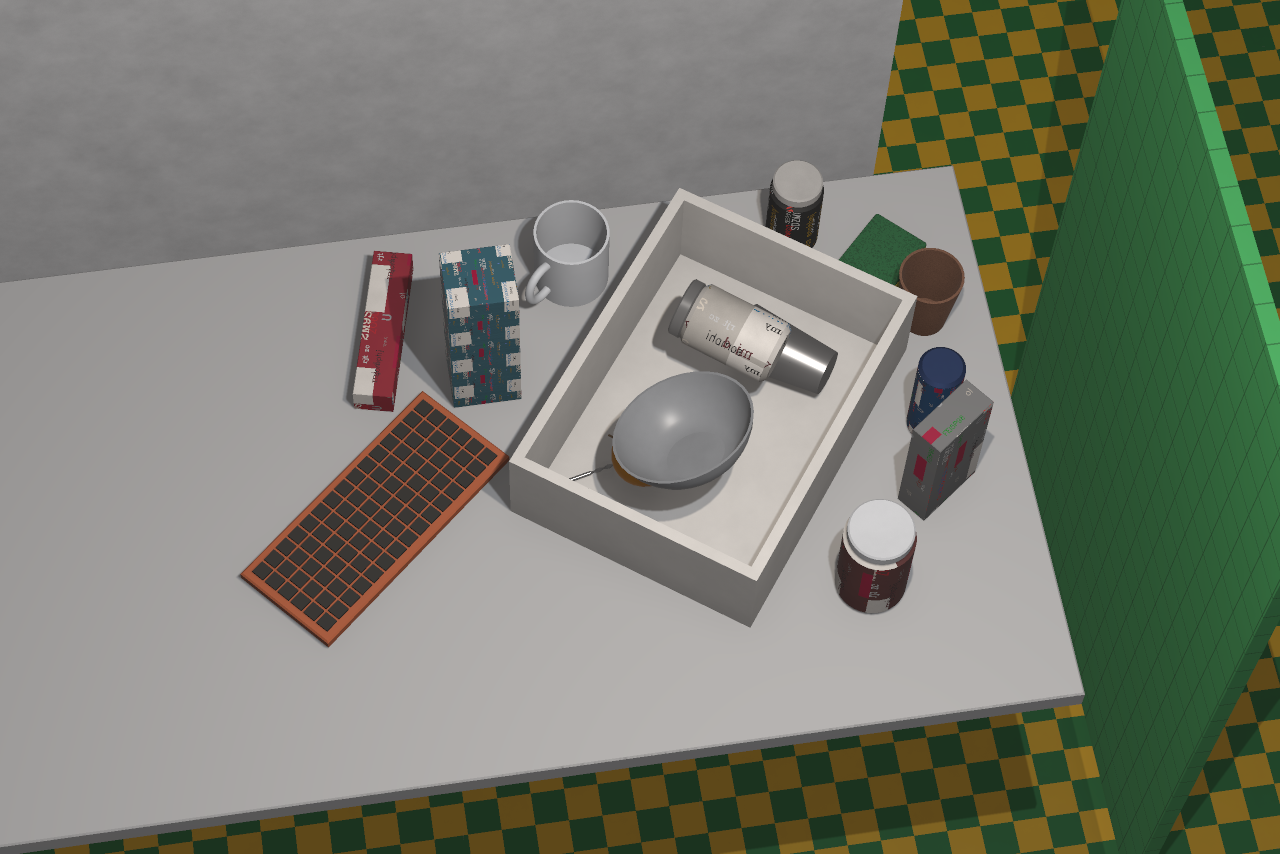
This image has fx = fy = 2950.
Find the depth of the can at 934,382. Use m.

3.23 m.

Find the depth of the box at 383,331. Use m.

3.36 m.

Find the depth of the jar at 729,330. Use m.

3.25 m.

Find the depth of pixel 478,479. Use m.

3.29 m.

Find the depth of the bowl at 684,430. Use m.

3.25 m.

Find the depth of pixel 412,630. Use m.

3.22 m.

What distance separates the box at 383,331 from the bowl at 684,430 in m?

0.37 m.

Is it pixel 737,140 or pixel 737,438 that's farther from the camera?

Pixel 737,140.

